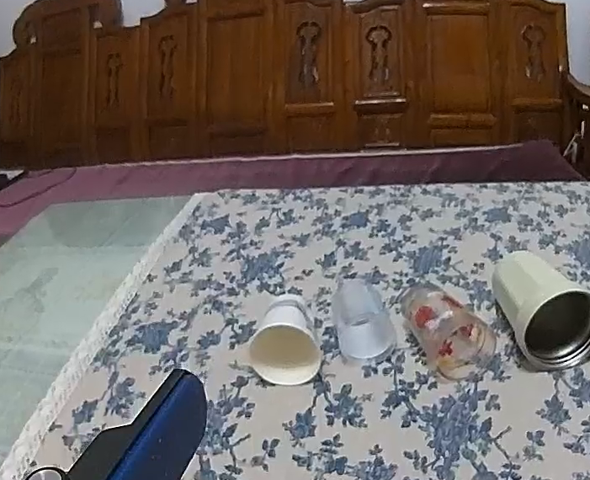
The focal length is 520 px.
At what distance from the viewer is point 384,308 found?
0.587m

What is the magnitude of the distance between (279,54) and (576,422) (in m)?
1.437

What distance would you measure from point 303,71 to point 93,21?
2.731 feet

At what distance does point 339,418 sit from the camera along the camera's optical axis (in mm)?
455

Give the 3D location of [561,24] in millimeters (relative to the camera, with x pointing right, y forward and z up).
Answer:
(808, 1362, 684)

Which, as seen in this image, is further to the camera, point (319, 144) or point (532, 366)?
point (319, 144)

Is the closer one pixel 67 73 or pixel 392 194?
pixel 392 194

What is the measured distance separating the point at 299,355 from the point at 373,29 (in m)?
1.280

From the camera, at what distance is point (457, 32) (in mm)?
1446

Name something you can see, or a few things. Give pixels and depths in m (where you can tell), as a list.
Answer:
- matt floral tablecloth (417,461): 0.391 m
- paper cup (287,344): 0.492 m
- clear printed glass (447,331)
- cream tumbler (548,310)

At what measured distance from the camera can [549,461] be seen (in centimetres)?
36.2

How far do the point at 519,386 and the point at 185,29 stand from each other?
155.8cm

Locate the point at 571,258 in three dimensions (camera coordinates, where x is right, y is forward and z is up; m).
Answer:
(0.379, 0.643, -0.029)

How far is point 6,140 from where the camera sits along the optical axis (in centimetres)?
185.1

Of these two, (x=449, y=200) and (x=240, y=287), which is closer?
(x=240, y=287)

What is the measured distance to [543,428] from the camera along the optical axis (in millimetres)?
398

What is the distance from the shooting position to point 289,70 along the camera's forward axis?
62.25 inches

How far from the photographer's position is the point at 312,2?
151.7 centimetres
